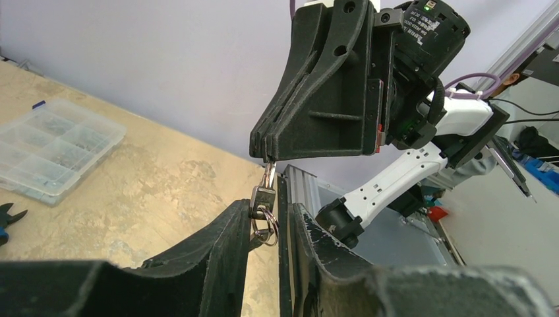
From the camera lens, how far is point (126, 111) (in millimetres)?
668

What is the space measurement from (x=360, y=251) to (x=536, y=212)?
2335 millimetres

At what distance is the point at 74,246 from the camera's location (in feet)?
1.308

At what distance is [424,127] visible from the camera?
11.93 inches

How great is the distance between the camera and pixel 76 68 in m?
0.665

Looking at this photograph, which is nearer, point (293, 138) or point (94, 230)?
point (293, 138)

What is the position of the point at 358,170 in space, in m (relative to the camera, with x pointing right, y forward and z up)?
(0.227, 0.857, -0.031)

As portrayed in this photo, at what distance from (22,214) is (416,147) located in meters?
0.524

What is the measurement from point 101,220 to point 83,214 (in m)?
0.027

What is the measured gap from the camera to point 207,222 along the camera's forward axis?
21.56 inches

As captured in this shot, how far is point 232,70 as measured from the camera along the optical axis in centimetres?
67.0

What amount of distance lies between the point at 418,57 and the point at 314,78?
0.449ft

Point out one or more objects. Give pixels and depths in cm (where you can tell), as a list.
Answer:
- key [264, 197]: 14.0 cm
- clear compartment box [53, 148]

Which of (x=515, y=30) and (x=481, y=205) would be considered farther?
(x=481, y=205)

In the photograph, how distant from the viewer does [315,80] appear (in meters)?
0.160

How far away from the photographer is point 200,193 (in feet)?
1.945

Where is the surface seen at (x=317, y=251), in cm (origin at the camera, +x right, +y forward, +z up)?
(1.0, 8.2, -2.6)

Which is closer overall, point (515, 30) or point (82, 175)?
point (82, 175)
